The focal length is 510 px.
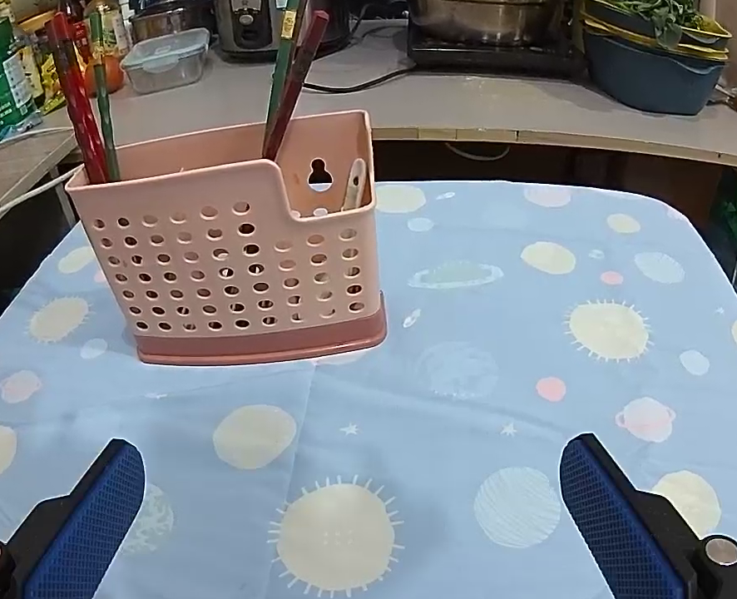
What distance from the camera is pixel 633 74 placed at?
59.1cm

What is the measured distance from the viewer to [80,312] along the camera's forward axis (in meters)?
0.404

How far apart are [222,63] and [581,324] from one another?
78.6 centimetres

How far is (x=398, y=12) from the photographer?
3.410 ft

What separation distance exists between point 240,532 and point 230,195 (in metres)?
0.183

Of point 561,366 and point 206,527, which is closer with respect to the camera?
point 206,527

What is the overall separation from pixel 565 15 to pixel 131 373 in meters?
0.798

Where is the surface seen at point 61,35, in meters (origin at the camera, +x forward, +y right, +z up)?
(0.253, -0.194, 0.169)

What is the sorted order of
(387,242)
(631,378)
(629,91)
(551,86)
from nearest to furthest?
(631,378) < (387,242) < (629,91) < (551,86)

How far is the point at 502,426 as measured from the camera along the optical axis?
0.293 m

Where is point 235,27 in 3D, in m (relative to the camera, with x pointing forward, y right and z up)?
(0.765, -0.221, 0.460)

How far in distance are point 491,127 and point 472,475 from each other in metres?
0.425

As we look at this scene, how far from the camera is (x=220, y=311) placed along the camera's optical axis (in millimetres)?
323

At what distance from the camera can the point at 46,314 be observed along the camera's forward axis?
40.6cm

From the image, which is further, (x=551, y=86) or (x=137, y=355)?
(x=551, y=86)

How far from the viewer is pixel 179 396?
329 millimetres

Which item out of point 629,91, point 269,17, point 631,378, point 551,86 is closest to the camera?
point 631,378

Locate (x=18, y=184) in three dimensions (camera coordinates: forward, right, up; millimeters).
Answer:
(482, -400, 133)

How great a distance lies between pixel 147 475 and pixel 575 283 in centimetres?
34.0

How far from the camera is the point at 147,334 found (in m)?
0.343

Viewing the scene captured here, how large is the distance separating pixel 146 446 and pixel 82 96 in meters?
0.231

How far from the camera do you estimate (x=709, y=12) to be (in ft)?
2.484

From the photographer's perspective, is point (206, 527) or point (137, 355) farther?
point (137, 355)
